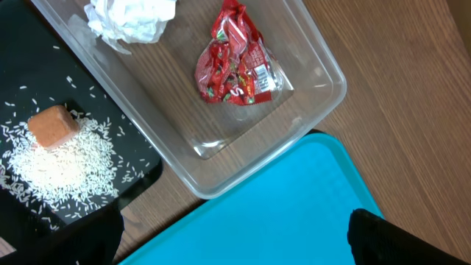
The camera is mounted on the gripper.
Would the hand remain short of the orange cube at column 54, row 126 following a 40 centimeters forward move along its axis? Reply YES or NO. NO
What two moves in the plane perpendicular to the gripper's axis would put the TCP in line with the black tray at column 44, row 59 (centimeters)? Left by 22.1 centimeters, up by 2.8 centimeters
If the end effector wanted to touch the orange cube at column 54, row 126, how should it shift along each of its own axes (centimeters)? Left by 20.1 centimeters, down by 3.6 centimeters, forward by 16.7 centimeters
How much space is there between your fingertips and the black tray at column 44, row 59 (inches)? 12.0 inches
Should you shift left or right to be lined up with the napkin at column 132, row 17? Left
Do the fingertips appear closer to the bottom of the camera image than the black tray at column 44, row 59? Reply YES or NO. YES
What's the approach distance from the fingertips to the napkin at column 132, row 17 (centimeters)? 16.8 centimeters
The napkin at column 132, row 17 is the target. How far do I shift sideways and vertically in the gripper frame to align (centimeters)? Left by 9.3 centimeters, up by 7.2 centimeters
